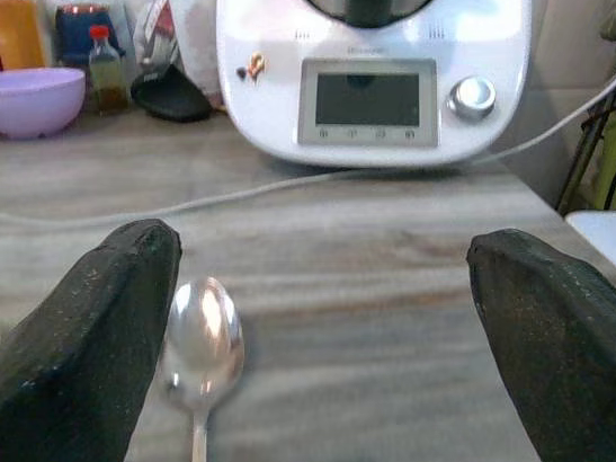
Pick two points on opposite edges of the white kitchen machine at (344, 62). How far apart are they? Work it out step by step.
Physical size ≈ 27.6 cm
Edges: (219, 62), (528, 62)
Size in pixels = 528 - 219 = 309 px
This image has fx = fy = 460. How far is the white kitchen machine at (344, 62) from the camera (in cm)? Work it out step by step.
Distance = focal length · physical size / size in pixels = 460 · 27.6 / 309 = 41.1 cm
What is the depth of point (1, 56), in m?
0.610
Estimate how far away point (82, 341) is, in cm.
6.0
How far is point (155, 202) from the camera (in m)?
0.383
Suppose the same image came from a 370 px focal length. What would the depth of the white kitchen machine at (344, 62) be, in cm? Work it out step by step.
Distance = focal length · physical size / size in pixels = 370 · 27.6 / 309 = 33.0 cm
